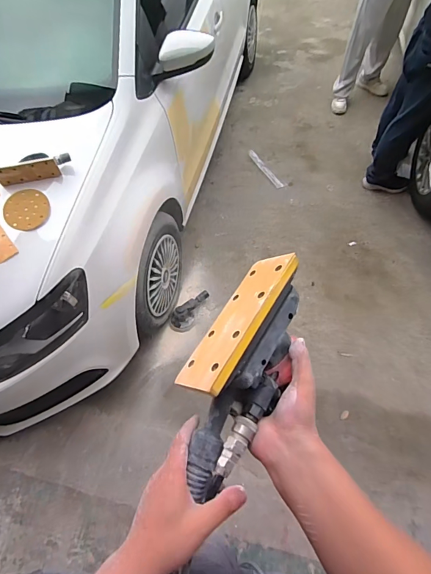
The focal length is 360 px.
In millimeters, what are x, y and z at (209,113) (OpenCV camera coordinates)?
(-35, -1018, 2149)

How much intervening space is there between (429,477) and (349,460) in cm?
29.6

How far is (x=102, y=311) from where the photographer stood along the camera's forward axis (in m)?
1.313

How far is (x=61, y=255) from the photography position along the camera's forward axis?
46.23 inches

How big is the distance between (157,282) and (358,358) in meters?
1.054

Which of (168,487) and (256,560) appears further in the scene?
(256,560)

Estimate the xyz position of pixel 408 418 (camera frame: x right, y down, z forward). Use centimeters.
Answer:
(88.2, 60.4, 164.0)

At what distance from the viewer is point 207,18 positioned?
1.968 metres

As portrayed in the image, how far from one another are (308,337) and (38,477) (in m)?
1.420

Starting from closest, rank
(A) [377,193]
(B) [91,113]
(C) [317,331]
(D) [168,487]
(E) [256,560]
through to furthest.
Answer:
1. (D) [168,487]
2. (E) [256,560]
3. (B) [91,113]
4. (C) [317,331]
5. (A) [377,193]

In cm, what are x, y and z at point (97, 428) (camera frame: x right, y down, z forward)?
(-52.1, 62.5, 155.4)

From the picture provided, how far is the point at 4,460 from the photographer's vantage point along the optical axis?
1.516 metres

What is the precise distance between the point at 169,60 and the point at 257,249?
110.0 cm

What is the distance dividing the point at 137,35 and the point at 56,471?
180.3 cm

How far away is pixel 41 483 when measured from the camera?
4.736ft

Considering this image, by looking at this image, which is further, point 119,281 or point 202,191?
point 202,191

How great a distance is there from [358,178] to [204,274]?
4.045ft

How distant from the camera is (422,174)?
2.215 metres

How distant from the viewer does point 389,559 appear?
31.7 centimetres

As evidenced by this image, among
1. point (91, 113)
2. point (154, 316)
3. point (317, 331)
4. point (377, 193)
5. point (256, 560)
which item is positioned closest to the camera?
point (256, 560)

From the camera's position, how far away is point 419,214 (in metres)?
2.232

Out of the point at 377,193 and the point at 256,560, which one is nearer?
the point at 256,560

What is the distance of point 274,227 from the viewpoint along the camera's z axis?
2.345 m
